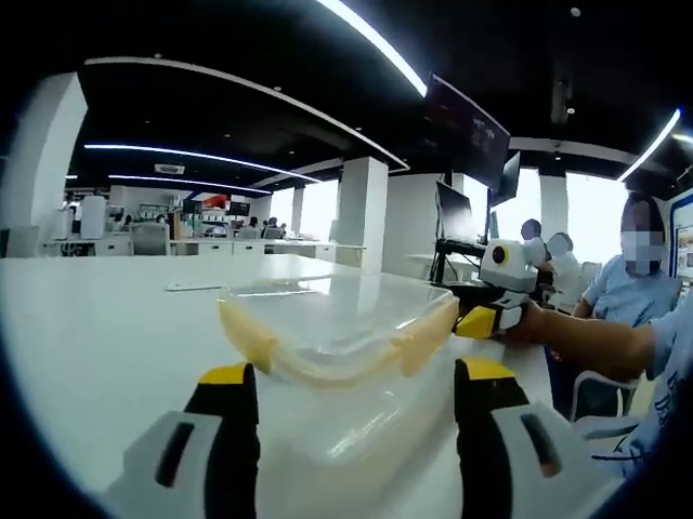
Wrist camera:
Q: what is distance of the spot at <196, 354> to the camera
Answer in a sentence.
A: The camera is 18.2 centimetres from the spot at <196, 354>.
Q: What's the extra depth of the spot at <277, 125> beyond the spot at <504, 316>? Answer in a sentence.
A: The spot at <277, 125> is farther by 316.8 centimetres.
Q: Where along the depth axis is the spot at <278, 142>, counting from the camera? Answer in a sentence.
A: The spot at <278, 142> sits about 398.1 centimetres away.
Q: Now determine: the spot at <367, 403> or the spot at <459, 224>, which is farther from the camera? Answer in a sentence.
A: It's the spot at <459, 224>.
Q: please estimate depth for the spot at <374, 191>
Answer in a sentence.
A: The depth is 447.3 centimetres.
